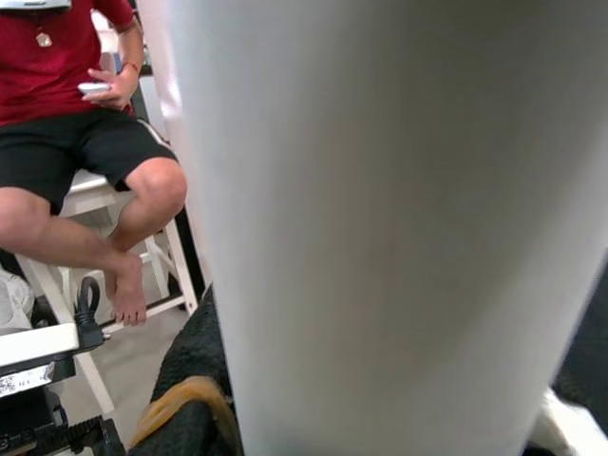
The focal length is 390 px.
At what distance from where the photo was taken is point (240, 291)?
0.181 ft

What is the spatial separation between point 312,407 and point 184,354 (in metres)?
0.02

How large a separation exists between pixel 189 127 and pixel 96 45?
1142 mm

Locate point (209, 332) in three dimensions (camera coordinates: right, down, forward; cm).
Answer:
(-1.7, 2.0, 6.8)

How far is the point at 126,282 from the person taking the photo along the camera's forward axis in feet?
3.29

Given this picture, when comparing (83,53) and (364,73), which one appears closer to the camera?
(364,73)

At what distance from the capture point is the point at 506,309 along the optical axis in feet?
0.16

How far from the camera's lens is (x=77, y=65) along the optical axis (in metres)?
0.93

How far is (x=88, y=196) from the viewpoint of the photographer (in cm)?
92.5

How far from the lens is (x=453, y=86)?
0.04m

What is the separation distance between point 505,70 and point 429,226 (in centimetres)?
1.8

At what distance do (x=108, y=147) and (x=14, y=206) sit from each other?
0.757 feet

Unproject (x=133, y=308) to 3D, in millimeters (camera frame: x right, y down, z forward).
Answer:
(-464, 239, 1035)

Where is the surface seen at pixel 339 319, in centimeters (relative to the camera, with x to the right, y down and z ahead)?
(0.5, 1.3, 5.0)

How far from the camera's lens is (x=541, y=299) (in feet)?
0.16

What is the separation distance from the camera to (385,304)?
4.9 cm

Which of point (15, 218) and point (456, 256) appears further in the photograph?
point (15, 218)

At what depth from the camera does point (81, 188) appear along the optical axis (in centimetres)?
90.8

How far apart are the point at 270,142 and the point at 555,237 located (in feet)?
0.12
